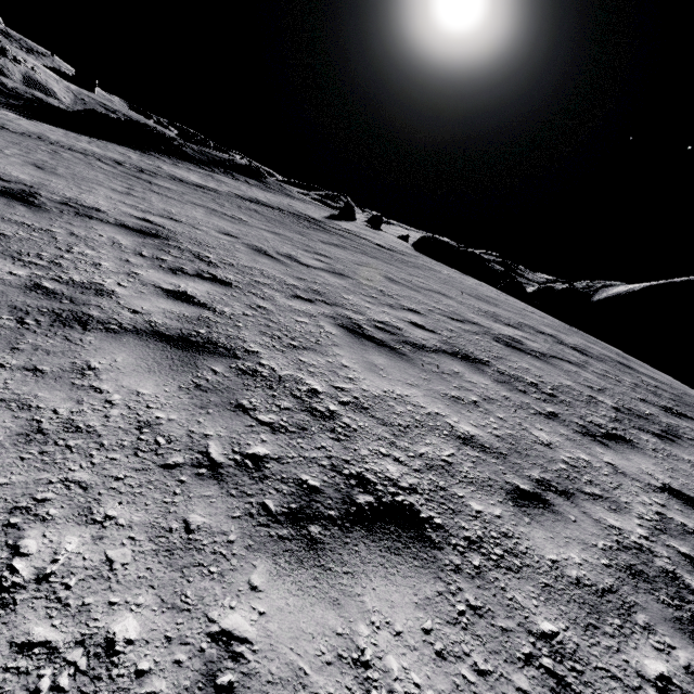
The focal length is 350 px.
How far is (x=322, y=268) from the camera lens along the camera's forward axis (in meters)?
8.57

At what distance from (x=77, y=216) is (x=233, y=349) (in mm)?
4526

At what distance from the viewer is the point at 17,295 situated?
2859 mm

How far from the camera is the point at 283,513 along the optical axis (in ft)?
5.95

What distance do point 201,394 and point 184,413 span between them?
258mm

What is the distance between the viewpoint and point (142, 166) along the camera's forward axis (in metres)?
17.2

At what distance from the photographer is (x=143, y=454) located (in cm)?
185

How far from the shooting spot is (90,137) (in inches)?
917

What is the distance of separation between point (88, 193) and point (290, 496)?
8632 mm

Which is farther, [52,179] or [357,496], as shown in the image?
[52,179]

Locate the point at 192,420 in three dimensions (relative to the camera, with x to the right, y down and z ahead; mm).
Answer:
(-988, 468, 2219)

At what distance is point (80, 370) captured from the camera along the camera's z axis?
2291 millimetres

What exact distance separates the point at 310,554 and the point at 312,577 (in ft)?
0.35

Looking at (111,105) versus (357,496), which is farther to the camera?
(111,105)

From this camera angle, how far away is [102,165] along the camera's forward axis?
1260 cm

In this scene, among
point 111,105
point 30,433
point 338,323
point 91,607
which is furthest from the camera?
point 111,105

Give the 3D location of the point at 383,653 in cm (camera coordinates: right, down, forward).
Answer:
(14, 122, 138)

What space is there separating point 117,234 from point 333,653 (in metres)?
6.11

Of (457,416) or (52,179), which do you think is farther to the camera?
(52,179)

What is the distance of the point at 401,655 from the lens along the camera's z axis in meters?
1.40

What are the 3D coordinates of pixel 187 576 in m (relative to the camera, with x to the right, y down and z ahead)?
(-0.64, 0.92, 1.40)

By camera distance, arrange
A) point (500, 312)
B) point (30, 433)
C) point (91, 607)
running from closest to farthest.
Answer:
point (91, 607) → point (30, 433) → point (500, 312)

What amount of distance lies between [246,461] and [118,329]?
1780 mm
